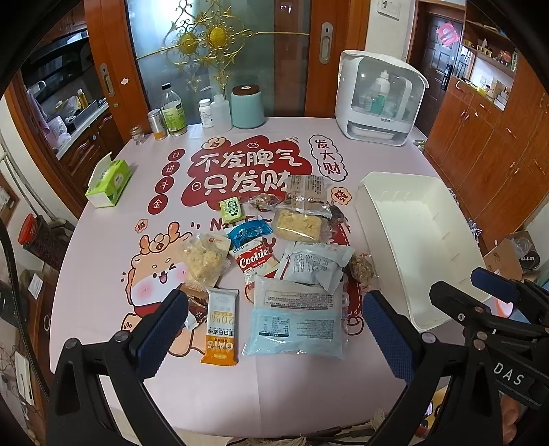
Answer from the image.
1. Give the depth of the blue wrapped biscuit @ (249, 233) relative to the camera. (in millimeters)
379 mm
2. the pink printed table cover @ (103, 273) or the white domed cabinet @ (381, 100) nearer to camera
the pink printed table cover
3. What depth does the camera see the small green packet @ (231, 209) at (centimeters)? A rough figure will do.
42 cm
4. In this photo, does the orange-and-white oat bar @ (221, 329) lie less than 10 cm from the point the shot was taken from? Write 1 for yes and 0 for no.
0
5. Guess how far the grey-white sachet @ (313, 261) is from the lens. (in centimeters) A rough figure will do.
32 cm
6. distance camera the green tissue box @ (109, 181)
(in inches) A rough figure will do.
16 in
